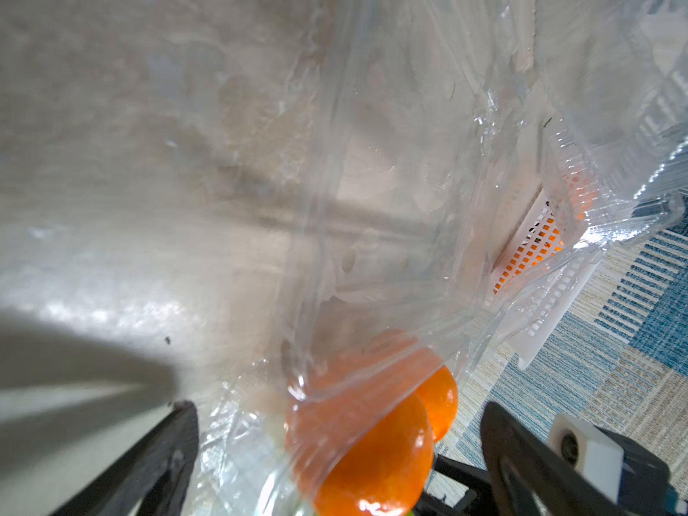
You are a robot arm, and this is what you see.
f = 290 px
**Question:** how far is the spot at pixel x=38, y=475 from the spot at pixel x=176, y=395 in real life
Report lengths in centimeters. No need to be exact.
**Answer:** 3cm

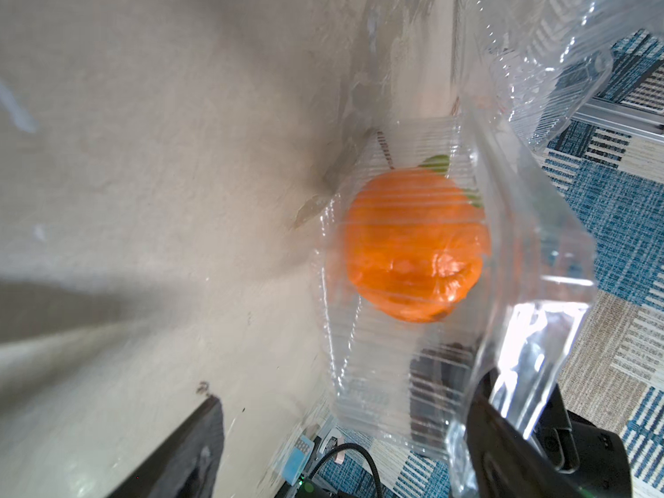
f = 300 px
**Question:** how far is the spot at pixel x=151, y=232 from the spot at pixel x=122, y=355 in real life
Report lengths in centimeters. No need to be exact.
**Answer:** 4cm

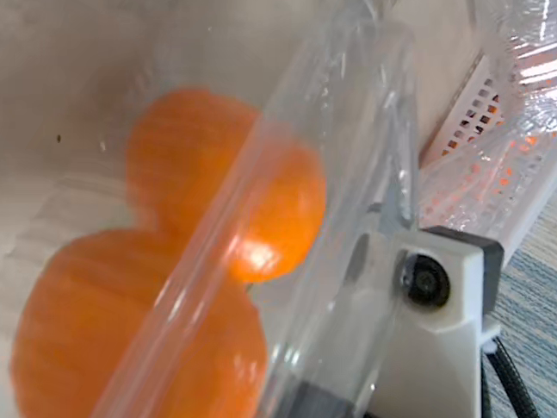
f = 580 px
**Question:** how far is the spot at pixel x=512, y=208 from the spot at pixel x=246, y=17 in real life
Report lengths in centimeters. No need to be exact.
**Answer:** 41cm

